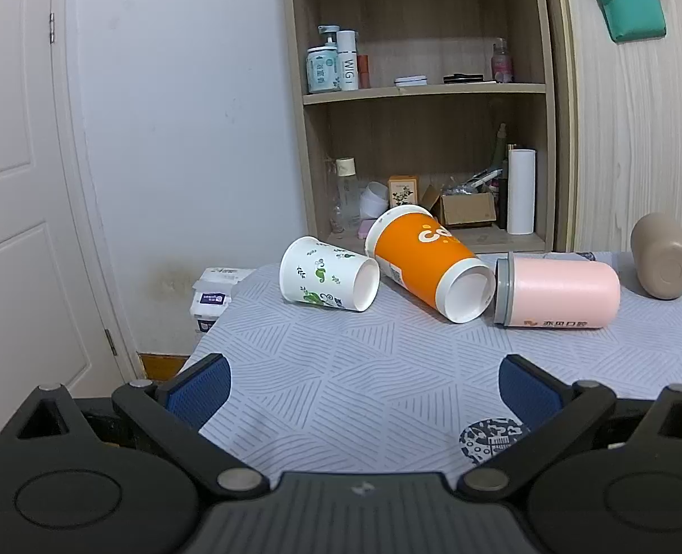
> What is the depth value of the surface at (205,473)? Answer in a sentence.
Looking through the camera, the surface at (205,473) is about 6.3 cm away.
> what is distance of the surface at (406,324) to the camera
Answer in a sentence.
The surface at (406,324) appears at a camera distance of 38.3 cm.
> Give the depth of the surface at (611,190) relative to the camera. Answer in a sentence.
Looking through the camera, the surface at (611,190) is about 63.9 cm away.
> Find the distance between the surface at (679,133) and the camera. Answer in a sentence.
From the lens, the surface at (679,133) is about 56.3 cm away.
> Range to the surface at (185,249)? Answer in a sentence.
From the look of it, the surface at (185,249) is 128.1 cm from the camera.
> What's the depth to the surface at (263,161)? Answer in a sentence.
From the viewpoint of this photo, the surface at (263,161) is 113.6 cm away.
> distance from camera to the surface at (286,362)? Answer in a sentence.
The surface at (286,362) appears at a camera distance of 34.2 cm.
